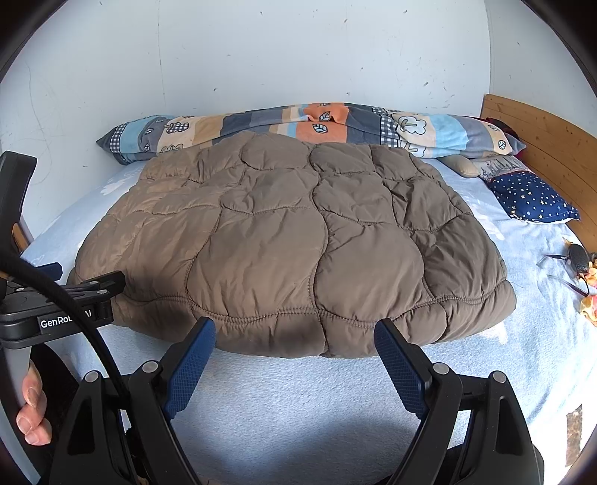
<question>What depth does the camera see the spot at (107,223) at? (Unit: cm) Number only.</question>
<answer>23.9</answer>
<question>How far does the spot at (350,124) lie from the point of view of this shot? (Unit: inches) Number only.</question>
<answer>26.8</answer>
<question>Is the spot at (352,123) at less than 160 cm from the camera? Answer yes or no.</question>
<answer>Yes.</answer>
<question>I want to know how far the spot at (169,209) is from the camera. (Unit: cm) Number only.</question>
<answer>22.2</answer>
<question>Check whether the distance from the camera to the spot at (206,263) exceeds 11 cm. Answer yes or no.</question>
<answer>Yes.</answer>
